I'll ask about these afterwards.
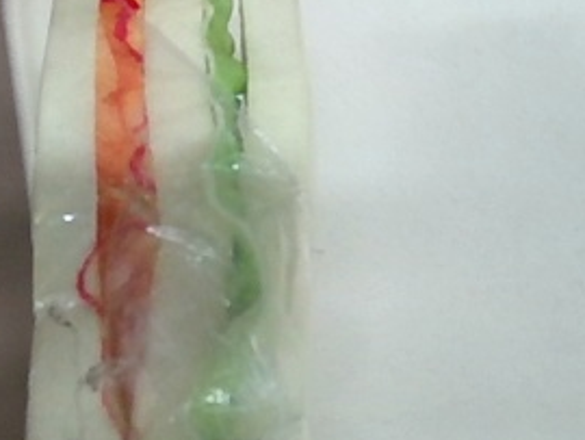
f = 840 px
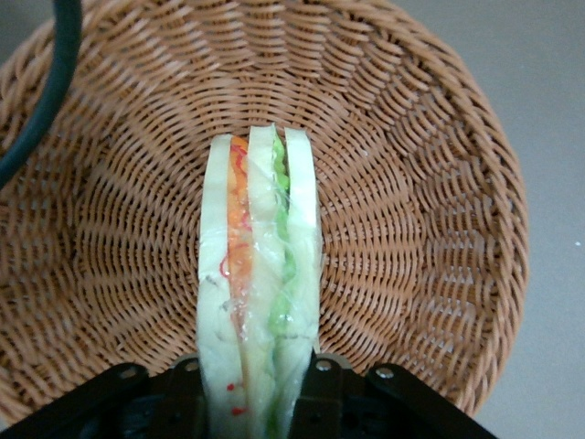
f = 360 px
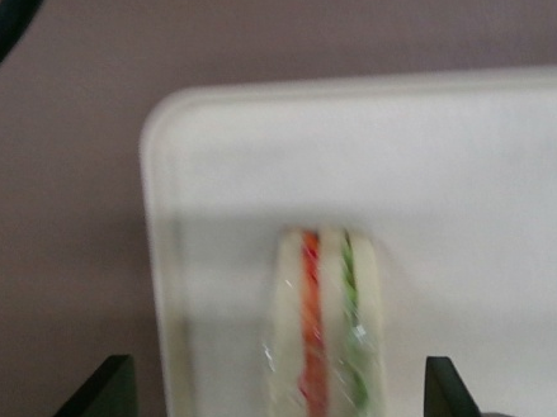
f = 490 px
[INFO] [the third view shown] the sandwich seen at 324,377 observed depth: 229 millimetres
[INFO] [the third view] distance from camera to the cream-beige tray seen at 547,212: 236 millimetres
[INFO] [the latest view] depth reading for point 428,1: 233 millimetres
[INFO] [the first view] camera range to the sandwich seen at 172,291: 131 millimetres
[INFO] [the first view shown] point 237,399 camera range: 126 millimetres
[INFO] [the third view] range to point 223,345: 280 millimetres
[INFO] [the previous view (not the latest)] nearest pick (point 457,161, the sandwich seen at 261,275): The sandwich seen at 261,275
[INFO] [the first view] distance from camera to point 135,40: 162 millimetres
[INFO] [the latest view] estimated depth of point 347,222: 256 millimetres
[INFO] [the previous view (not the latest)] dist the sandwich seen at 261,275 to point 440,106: 133 millimetres
